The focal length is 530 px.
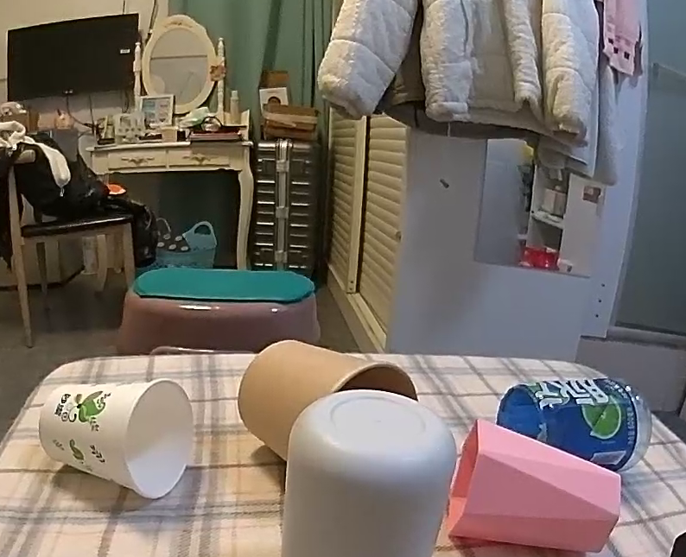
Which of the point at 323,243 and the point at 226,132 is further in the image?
the point at 323,243

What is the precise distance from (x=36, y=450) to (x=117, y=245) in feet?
7.90

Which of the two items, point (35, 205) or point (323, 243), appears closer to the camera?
point (35, 205)

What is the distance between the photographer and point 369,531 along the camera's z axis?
0.588ft

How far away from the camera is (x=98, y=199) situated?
1726mm

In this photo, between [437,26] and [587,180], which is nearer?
[437,26]

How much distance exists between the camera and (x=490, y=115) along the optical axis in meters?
1.15

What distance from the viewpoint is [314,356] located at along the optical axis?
0.32 m

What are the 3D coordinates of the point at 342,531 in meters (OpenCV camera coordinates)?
(0.002, 0.092, 0.180)

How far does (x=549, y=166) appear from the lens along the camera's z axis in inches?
53.16

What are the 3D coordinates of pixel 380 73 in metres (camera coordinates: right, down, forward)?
(0.091, -0.429, 1.053)

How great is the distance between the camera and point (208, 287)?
0.88 m

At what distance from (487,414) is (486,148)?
111.1cm

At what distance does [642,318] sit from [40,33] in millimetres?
3014

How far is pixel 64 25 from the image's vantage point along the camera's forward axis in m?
2.35

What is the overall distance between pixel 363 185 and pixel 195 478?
6.055 feet

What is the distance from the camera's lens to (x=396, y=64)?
3.518ft

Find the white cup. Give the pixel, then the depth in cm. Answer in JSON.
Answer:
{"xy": [361, 521], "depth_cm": 17.9}
